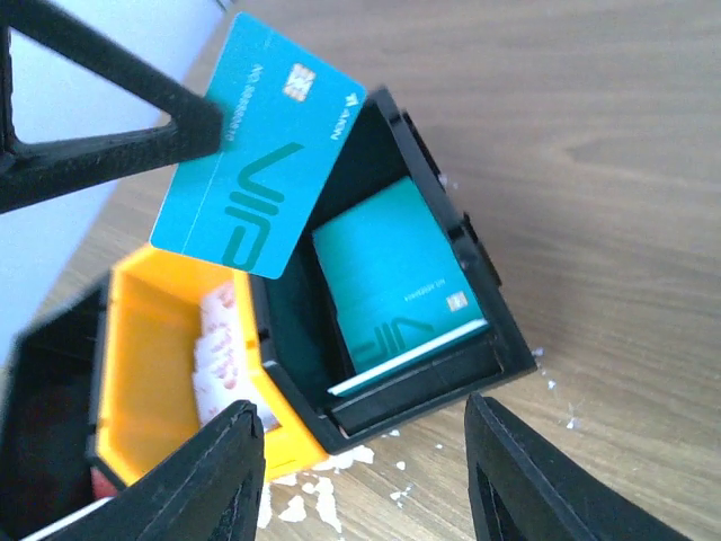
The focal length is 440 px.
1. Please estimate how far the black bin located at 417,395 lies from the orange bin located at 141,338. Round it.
My estimate is 0.20 m.
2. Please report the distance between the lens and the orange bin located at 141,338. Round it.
Estimated at 0.31 m.
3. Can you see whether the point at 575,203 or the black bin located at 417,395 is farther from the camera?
Looks like the point at 575,203.
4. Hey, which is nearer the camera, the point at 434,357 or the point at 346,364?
I'd say the point at 434,357.
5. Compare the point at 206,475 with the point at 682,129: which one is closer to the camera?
That's the point at 206,475.
